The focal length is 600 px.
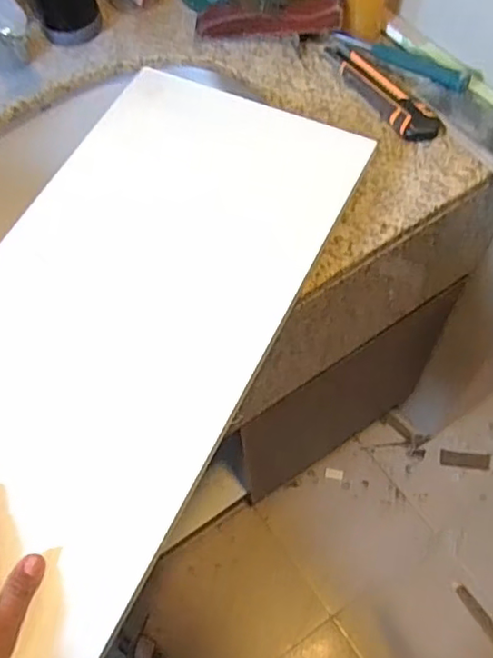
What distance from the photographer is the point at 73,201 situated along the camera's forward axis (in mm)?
658

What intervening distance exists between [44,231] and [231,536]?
0.949m

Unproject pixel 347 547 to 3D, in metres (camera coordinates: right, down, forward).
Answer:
(0.235, 0.508, 1.372)

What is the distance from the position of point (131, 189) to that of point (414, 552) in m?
1.070

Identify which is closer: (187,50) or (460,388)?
(187,50)

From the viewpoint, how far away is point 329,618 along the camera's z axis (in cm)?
131.3

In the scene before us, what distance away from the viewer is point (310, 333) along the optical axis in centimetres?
72.5

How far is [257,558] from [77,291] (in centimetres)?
96.1

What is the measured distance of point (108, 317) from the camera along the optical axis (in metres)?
0.596

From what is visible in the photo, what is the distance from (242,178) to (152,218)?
0.384ft

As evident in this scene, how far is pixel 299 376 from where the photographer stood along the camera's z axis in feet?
2.650

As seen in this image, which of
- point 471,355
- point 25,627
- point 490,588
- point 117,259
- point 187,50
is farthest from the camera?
point 490,588

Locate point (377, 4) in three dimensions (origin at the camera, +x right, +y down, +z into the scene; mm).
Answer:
(163, -405, 769)

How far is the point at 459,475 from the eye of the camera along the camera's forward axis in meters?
1.411

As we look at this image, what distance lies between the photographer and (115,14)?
85.4 cm

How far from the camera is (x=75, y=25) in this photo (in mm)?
824

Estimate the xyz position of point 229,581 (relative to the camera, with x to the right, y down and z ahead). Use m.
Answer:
(-0.039, 0.571, 1.330)

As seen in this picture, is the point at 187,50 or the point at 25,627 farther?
the point at 187,50

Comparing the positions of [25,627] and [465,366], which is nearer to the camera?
[25,627]

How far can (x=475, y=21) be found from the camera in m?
0.712

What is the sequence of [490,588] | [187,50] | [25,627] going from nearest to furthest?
[25,627]
[187,50]
[490,588]

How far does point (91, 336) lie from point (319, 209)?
0.891ft

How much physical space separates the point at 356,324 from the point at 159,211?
0.971 feet
